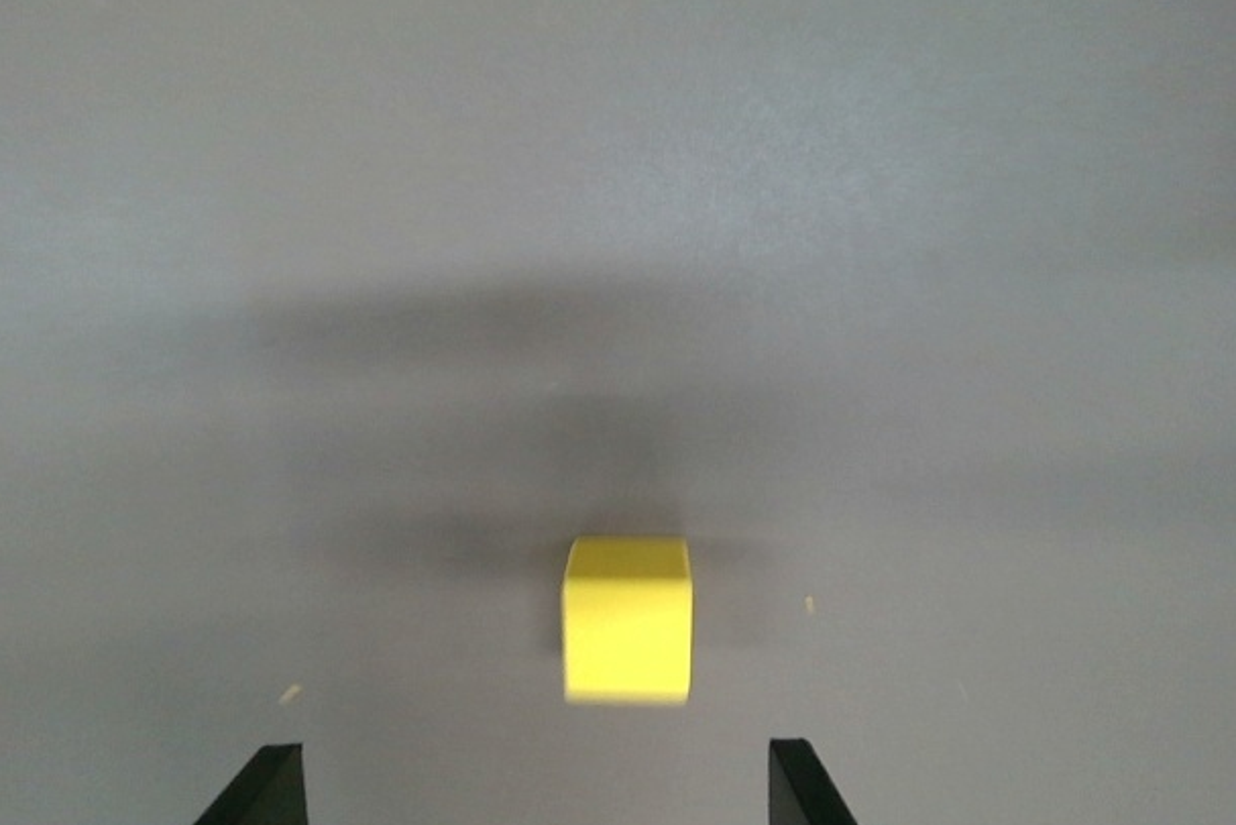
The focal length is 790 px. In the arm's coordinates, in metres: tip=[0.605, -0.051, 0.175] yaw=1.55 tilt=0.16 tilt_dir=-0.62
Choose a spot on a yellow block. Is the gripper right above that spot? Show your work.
Yellow block: at (626, 620)
Spot straight below the gripper: (598, 505)
Error right in the picture ~ 0.014 m
Error up in the picture ~ -0.032 m
Picture right, in the arm's axes = (cos(yaw), sin(yaw)) = (cos(1.55), sin(1.55)) = (0.021, 1.000)
Picture up, in the arm's axes = (-sin(yaw), cos(yaw)) = (-1.000, 0.021)
Move = error right * picture right + error up * picture up = 0.014 * (0.021, 1.000) + (-0.032) * (-1.000, 0.021) = (0.032, 0.013) m
Target = tip + move = (0.605, -0.051) + (0.032, 0.013) = (0.637, -0.038) m
Distance to move = sqrt(0.032**2 + 0.013**2) = 0.035 m
Lined up (within 0.02 m)? 0.035 >= 0.02, so no
